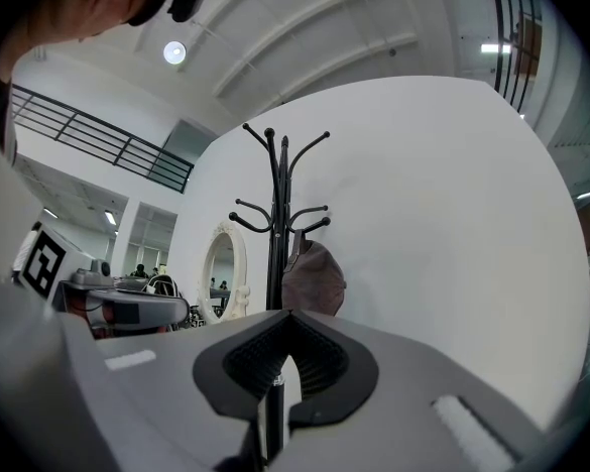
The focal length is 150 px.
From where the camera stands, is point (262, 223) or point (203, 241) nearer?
point (262, 223)

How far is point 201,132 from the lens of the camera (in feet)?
10.481

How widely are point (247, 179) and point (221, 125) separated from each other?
386.5cm

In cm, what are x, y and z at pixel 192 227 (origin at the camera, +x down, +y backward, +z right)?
(-10.5, -162.7, -123.9)

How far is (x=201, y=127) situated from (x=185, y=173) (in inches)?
54.42

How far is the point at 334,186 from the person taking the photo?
1.974 feet

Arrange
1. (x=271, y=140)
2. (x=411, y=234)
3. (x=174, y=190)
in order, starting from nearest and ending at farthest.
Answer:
1. (x=271, y=140)
2. (x=411, y=234)
3. (x=174, y=190)

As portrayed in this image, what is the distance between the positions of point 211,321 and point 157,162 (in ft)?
11.933

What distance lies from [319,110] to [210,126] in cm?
387.5

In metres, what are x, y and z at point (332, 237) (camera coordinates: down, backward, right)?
(0.005, -0.546, 0.136)

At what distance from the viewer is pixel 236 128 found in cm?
177.5

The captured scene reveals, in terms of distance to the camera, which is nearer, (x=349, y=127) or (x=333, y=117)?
(x=349, y=127)

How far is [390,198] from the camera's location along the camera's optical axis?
0.457 meters

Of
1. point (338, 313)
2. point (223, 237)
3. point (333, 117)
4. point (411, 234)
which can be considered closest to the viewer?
point (411, 234)

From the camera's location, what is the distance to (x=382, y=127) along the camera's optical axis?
1.753ft

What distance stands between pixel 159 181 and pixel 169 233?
6.278 feet

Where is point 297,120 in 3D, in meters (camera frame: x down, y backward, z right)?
(-0.814, -0.925, 0.018)

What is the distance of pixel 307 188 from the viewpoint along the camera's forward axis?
687mm

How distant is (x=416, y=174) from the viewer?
0.421 meters

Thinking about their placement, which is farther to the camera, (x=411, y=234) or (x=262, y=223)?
(x=262, y=223)

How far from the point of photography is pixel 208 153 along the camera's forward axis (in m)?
2.355

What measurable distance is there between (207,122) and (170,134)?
1006 mm

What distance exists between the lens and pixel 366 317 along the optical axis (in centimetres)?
40.1
